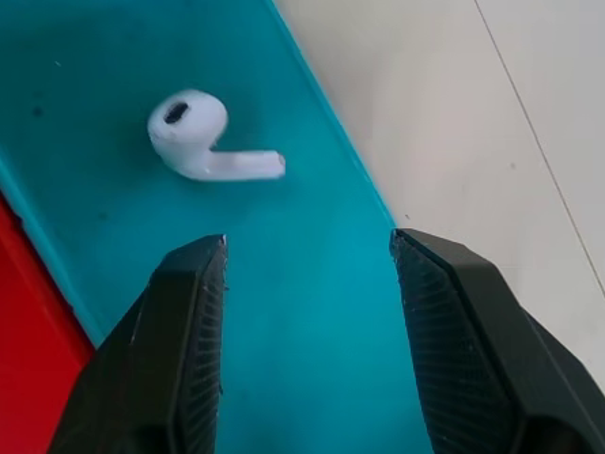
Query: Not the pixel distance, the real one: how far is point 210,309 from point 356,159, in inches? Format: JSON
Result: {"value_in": 4.2}
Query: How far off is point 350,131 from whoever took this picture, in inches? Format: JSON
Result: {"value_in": 6.9}
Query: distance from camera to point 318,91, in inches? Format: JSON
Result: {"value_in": 6.8}
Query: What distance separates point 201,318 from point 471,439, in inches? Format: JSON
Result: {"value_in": 1.5}
